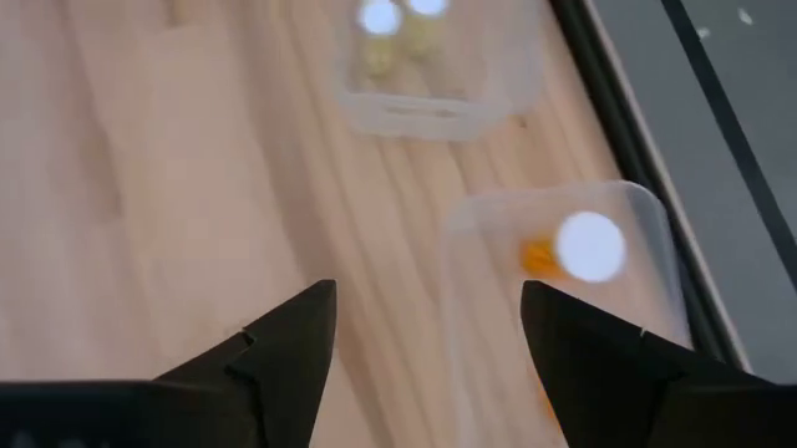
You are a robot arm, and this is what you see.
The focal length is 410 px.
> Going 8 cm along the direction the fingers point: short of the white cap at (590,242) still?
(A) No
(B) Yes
B
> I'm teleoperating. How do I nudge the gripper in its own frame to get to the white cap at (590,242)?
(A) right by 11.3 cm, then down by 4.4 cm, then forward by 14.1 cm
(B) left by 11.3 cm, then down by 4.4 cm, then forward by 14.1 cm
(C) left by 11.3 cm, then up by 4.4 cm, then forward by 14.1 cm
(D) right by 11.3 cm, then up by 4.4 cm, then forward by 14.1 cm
A
